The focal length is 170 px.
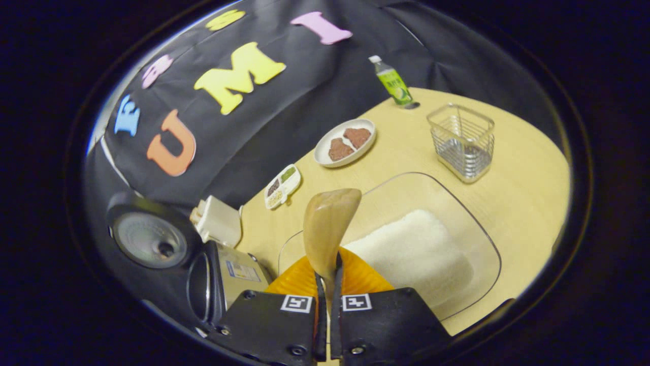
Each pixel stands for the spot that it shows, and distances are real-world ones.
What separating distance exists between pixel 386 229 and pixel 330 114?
58.2 cm

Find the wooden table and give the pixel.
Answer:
(523,193)

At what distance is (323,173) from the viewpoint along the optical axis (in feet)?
1.500

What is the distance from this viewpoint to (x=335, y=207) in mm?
84

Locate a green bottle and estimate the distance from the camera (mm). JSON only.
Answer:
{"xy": [393, 81], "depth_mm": 330}

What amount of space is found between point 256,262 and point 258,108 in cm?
61.6

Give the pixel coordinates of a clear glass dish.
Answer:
[457, 218]

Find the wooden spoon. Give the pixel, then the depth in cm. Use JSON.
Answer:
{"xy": [327, 229], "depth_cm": 8.7}

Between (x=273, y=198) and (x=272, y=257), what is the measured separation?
0.755 feet

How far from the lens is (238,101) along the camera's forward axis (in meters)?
0.510

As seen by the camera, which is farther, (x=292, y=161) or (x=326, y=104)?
(x=292, y=161)

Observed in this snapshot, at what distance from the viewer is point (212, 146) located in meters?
0.571

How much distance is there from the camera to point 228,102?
19.53 inches

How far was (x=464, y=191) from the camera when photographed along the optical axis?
0.622ft

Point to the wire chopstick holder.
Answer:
[462, 140]

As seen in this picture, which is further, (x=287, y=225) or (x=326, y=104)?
(x=326, y=104)

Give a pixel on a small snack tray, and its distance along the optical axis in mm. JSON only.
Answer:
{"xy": [283, 185], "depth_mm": 530}

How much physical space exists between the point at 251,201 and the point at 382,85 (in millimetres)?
838

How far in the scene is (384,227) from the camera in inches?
9.85

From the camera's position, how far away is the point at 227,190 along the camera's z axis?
70.1 cm

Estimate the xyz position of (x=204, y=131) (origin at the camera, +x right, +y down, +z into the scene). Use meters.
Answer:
(-0.528, -0.272, 0.524)

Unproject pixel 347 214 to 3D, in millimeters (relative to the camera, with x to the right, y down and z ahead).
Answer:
(12, 17, 85)

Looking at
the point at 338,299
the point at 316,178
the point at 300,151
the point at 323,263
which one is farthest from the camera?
the point at 300,151
